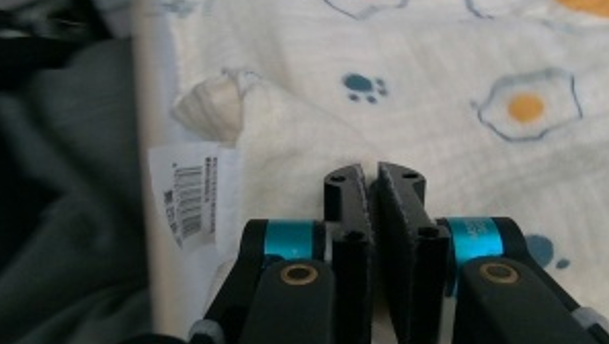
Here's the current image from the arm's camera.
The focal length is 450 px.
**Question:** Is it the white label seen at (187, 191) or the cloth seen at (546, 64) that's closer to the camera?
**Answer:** white label

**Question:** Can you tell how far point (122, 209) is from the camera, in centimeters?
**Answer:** 30.6

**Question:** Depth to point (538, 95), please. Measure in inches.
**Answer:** 6.4

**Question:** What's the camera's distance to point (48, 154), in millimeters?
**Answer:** 303

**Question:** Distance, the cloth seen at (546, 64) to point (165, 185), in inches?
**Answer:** 5.8

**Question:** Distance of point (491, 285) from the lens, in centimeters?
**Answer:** 6.6

